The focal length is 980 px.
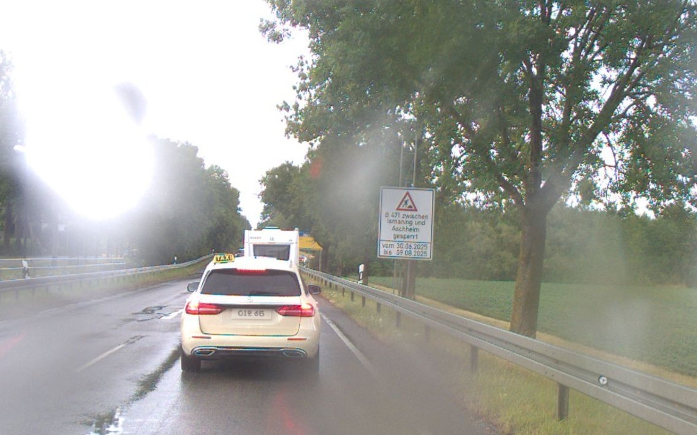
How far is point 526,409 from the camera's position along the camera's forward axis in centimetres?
954

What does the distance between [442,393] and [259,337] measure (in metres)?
2.36

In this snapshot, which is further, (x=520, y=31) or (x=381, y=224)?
(x=381, y=224)

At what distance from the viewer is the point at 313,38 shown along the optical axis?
65.5 feet

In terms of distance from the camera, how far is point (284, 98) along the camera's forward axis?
4340 centimetres

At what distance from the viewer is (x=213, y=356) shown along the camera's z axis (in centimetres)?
1195

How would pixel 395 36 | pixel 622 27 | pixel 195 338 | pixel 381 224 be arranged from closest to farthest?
pixel 195 338, pixel 622 27, pixel 395 36, pixel 381 224

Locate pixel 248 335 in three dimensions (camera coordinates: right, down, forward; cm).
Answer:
(-124, 138, 1201)

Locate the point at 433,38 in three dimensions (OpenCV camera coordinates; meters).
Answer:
(1.54, -3.11, 18.09)

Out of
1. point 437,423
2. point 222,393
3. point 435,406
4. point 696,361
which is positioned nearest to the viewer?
point 437,423

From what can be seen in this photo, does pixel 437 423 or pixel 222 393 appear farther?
pixel 222 393

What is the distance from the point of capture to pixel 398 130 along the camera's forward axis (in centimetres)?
4021

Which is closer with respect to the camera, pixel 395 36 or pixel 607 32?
pixel 607 32

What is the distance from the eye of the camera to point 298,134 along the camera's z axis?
136 ft

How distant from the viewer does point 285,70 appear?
4249 centimetres

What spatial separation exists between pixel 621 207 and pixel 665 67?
11.1 m

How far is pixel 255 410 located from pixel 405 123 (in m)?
30.1

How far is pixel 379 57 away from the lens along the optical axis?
19112 mm

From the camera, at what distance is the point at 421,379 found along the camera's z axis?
12.4 meters

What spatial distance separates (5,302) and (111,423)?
1929 centimetres

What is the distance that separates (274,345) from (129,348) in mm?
4955

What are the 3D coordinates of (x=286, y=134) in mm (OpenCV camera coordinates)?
(-2669, -3353, 41779)

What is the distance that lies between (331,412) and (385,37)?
11.1m
